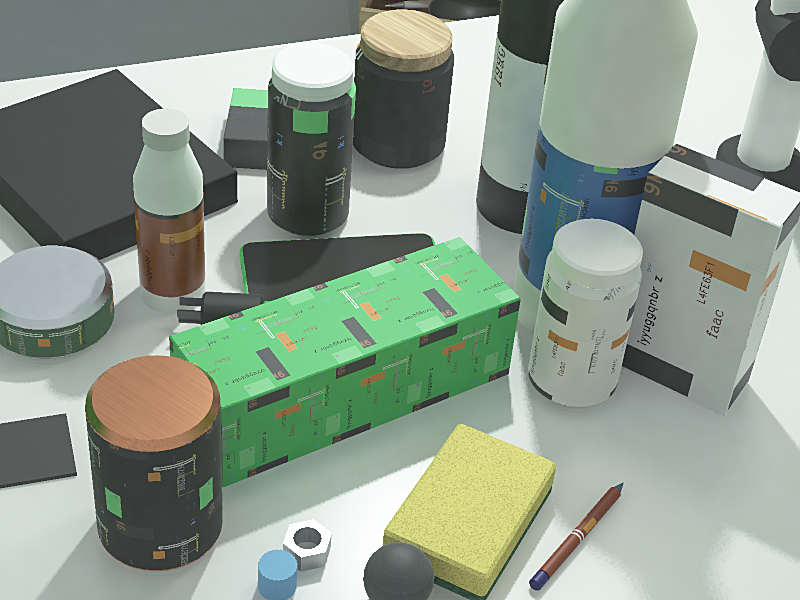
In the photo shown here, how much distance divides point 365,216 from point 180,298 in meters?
0.18

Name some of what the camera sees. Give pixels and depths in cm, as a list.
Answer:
- nut (312, 536): 88.6 cm
- pen (575, 538): 89.6 cm

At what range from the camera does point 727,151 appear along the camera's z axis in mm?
1169

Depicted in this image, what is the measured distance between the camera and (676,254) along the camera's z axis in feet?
3.09

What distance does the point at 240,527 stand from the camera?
2.936ft

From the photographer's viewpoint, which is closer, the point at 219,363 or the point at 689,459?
the point at 219,363

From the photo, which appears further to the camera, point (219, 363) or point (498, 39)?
point (498, 39)

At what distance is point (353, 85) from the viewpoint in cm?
105.5

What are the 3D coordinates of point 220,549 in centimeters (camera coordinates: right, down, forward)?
(-10.6, 14.8, 88.1)

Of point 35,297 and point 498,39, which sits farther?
point 498,39

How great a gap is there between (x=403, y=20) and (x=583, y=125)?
0.905ft

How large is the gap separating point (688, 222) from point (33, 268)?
0.44m

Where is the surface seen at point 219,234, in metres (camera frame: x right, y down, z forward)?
(-0.134, -0.049, 1.104)

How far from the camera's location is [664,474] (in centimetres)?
95.1

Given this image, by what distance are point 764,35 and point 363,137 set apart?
314mm

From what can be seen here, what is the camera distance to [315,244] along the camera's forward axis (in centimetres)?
109.0

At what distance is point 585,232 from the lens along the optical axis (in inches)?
37.01

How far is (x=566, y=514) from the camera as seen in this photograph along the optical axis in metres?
0.92
